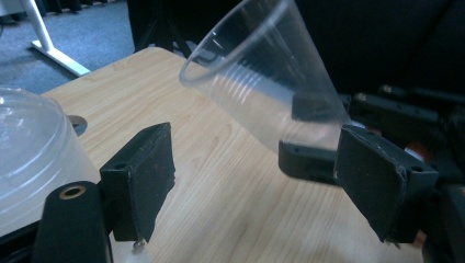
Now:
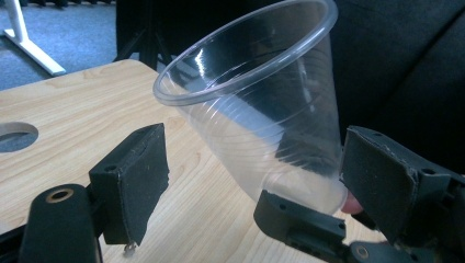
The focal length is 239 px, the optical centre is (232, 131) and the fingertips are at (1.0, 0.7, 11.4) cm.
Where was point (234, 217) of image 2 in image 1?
[271, 176]
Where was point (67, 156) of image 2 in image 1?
[114, 139]
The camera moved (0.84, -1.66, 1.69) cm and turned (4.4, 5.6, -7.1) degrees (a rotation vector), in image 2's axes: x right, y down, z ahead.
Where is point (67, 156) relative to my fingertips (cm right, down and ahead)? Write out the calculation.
In image 1: (114, 139)
Lens distortion: small, but the shift is too small to rely on once the turn is undone
Depth ~ 27.5 cm
Right of the camera ~ -19.2 cm
Down from the camera ~ 2.8 cm
Offset = (right, down, depth) - fingertips = (-19.2, 2.8, 27.5) - (1.0, 0.7, 11.4) = (-20.2, 2.1, 16.1) cm
Is that point where the fingertips would close? no
